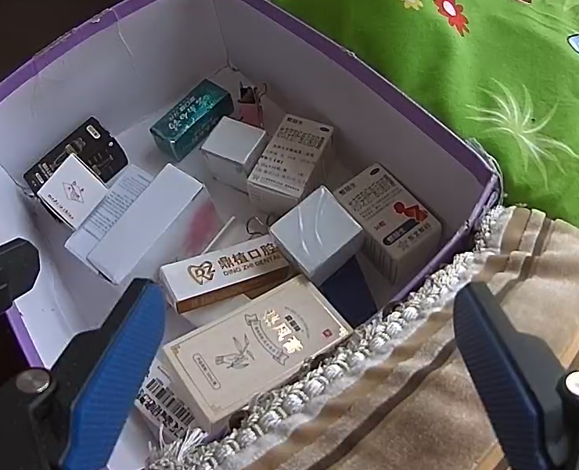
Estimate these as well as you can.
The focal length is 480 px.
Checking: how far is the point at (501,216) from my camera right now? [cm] 22.0 centimetres
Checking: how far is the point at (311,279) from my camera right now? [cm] 28.5 centimetres
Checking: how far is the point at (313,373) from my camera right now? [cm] 15.4 centimetres
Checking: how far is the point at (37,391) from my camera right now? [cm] 7.6 centimetres
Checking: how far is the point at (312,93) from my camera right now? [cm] 34.5 centimetres
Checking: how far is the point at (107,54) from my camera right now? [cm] 36.4 centimetres
